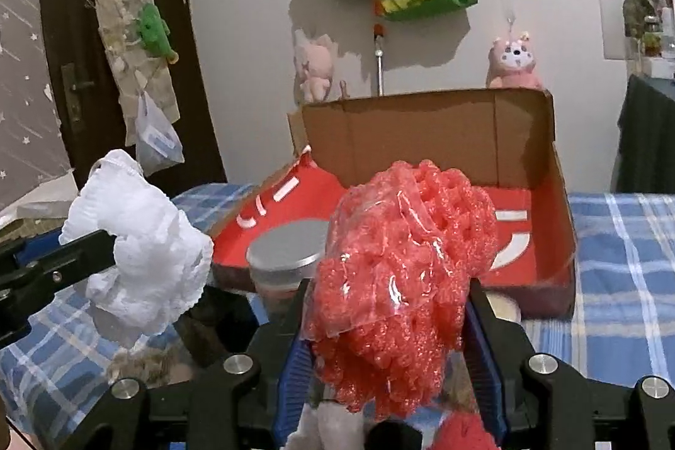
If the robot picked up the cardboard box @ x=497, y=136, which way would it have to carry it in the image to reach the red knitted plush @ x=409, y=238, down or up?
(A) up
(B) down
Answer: B
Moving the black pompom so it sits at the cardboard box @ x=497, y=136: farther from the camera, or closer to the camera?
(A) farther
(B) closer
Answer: A
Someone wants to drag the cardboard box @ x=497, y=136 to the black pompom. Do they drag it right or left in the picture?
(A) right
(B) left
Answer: B
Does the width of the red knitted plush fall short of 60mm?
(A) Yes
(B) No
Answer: A
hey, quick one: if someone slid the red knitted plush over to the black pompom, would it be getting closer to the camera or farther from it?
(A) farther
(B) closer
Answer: A
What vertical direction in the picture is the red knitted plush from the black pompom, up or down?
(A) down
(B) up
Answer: B
